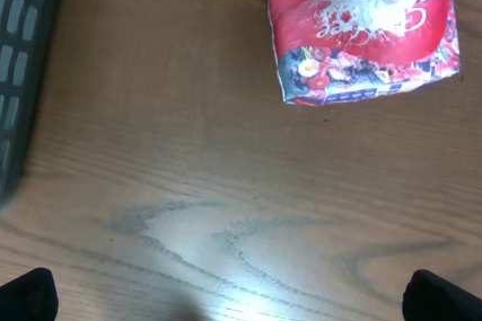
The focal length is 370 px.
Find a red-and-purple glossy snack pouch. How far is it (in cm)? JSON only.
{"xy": [364, 10], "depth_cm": 26.1}
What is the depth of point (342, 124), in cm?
32.9
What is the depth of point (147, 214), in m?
0.345
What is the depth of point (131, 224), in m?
0.346
